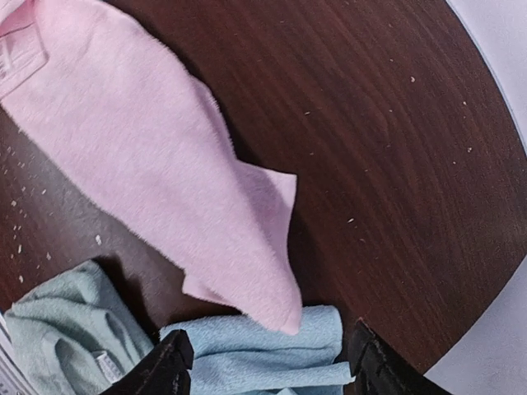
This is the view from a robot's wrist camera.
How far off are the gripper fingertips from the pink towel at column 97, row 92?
The straight-line distance between the gripper tips and the pink towel at column 97, row 92 is 0.236 metres.
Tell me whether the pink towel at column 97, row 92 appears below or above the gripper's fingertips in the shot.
In the shot, the pink towel at column 97, row 92 is above the gripper's fingertips.
